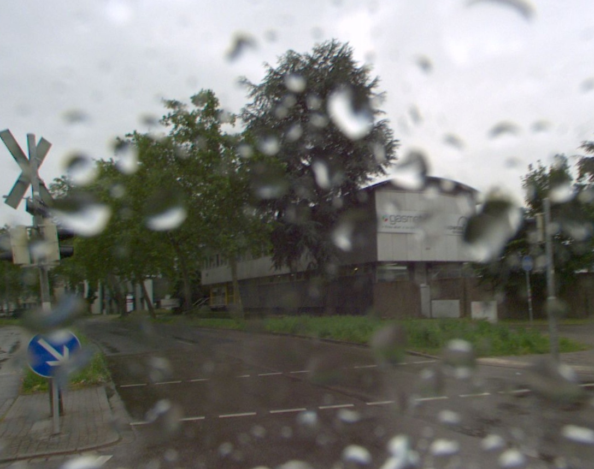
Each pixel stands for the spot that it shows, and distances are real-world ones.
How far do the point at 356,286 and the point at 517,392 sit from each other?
30644mm

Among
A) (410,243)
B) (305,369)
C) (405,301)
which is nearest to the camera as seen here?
(305,369)

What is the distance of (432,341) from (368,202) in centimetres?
2339

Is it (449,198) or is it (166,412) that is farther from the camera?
(449,198)

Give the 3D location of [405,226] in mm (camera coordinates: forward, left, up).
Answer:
(35775, -7510, 514)

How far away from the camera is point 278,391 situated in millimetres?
8851

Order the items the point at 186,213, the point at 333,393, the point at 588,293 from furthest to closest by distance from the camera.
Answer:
1. the point at 186,213
2. the point at 588,293
3. the point at 333,393

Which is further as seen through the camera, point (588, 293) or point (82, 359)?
point (588, 293)

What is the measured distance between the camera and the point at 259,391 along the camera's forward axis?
9231 mm

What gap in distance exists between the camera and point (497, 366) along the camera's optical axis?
10.1 metres

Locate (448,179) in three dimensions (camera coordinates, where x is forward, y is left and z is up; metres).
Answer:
(37.82, -11.09, 3.93)

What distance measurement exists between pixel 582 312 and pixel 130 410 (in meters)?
25.0

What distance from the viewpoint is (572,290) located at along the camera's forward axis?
26019 millimetres

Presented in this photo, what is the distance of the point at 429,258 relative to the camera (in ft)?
119

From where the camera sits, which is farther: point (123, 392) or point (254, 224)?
point (254, 224)

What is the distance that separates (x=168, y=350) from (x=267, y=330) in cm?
1706

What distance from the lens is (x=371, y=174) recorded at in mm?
34360

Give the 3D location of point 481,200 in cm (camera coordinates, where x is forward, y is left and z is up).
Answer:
(3987, -1430, 256)

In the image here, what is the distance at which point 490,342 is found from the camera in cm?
1274

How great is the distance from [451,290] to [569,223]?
9368 millimetres

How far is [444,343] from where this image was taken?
13.0 metres

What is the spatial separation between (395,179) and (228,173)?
12.6m

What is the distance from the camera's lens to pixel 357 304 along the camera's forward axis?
3784 cm
